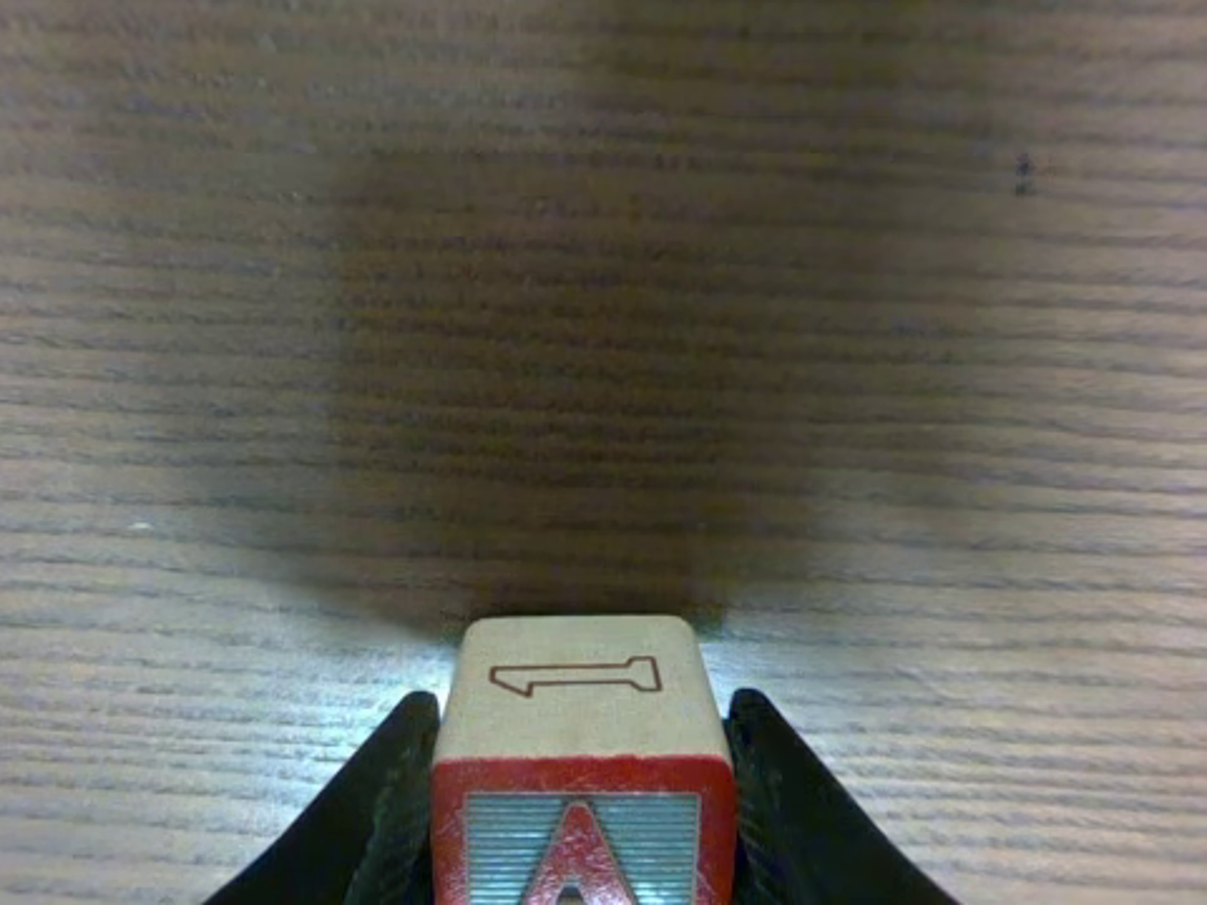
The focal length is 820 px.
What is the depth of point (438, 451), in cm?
10.3
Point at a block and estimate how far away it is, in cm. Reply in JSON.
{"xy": [579, 755], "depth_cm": 7.6}
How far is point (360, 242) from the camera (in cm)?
9.7
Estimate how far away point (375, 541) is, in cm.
10.6
